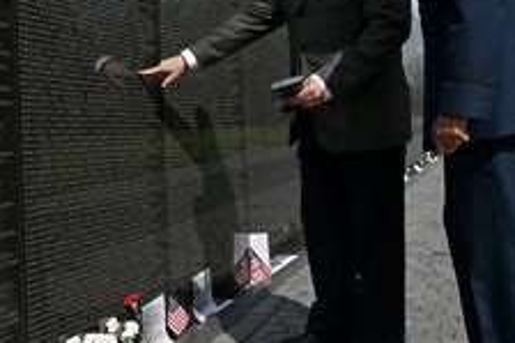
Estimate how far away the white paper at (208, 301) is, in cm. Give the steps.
Edges: (192, 276), (216, 314)
True size ≈ 26.1 cm
Size in the image = √((216 - 192)² + (314 - 276)²) = 45 px
Focal length ≈ 840 px
Distance = focal length · true size / size in the image = 840 · 26.1 / 45 = 487.2 cm
